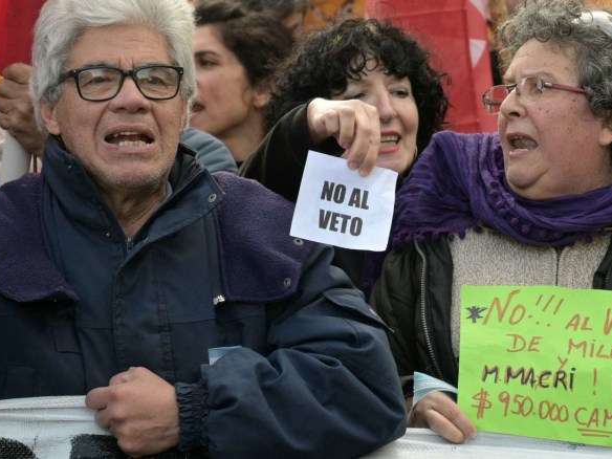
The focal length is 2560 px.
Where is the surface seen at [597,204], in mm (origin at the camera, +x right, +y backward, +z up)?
(902, -7909, 76)

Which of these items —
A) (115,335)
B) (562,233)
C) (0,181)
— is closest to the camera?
(115,335)

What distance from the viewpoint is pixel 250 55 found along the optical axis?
39.7 feet

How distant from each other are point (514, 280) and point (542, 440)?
888 millimetres

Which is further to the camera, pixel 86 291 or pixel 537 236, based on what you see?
pixel 537 236

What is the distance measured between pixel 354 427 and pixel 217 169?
299cm

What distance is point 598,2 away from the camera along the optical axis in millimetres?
9427

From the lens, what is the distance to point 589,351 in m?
7.24

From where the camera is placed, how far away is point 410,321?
7989 millimetres

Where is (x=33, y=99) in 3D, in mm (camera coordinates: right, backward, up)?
(-806, -7571, 385)

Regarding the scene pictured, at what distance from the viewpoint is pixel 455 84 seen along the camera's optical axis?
11127 mm

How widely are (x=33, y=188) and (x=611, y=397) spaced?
5.65 feet

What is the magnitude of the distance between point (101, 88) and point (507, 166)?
1563 millimetres

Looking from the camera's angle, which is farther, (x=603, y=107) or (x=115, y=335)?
(x=603, y=107)

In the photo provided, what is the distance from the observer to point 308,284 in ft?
23.0

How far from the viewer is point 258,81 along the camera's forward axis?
12112mm

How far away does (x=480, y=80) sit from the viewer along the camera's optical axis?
11227mm

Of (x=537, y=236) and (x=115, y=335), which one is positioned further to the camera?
(x=537, y=236)

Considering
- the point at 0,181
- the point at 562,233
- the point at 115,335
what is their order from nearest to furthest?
the point at 115,335 < the point at 562,233 < the point at 0,181

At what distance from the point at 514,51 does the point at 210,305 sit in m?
2.14

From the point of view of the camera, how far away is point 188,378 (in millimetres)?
6797

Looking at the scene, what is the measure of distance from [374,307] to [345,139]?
120 centimetres

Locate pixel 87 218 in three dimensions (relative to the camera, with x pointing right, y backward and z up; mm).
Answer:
(-588, -6901, 30)
